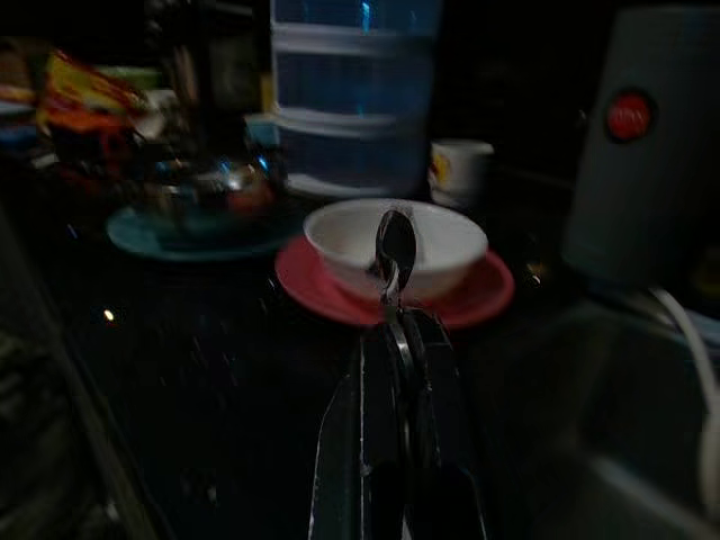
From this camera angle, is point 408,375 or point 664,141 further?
point 664,141

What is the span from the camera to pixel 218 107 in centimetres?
82.7

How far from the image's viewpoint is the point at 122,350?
344mm

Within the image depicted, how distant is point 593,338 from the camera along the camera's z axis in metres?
0.410

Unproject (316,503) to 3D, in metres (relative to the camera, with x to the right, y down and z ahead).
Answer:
(-0.006, 0.035, 0.066)

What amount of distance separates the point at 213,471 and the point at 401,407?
210 millimetres

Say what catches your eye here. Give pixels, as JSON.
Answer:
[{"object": "spoon", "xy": [394, 251]}]

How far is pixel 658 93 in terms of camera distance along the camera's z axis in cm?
38.0

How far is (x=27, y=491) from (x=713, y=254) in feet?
4.029

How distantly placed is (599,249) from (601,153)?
9.1cm

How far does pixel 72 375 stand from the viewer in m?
0.321

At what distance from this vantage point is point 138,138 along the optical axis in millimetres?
767

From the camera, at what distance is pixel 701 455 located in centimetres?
31.0

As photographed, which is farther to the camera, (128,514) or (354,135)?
(354,135)

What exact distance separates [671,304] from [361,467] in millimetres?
446

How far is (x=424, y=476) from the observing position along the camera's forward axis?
67 mm

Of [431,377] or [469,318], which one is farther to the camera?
[469,318]

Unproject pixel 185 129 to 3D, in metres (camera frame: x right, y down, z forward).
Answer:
(-0.328, -0.246, 0.845)
